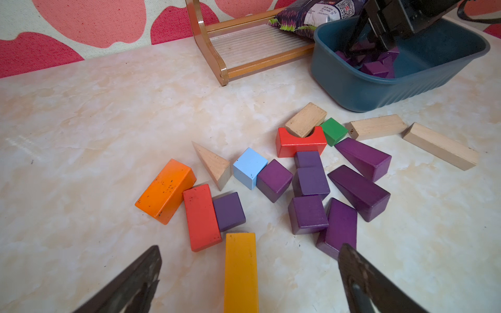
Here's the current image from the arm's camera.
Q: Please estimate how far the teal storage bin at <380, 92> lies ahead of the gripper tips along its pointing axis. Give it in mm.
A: 187 millimetres
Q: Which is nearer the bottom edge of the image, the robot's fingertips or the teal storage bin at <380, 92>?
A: the robot's fingertips
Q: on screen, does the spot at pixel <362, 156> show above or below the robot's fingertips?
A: above
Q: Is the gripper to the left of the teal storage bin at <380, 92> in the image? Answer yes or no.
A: yes
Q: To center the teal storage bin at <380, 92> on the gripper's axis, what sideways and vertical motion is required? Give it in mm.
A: right 182 millimetres; up 49 millimetres
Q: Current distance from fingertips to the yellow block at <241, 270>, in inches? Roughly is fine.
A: 3 inches
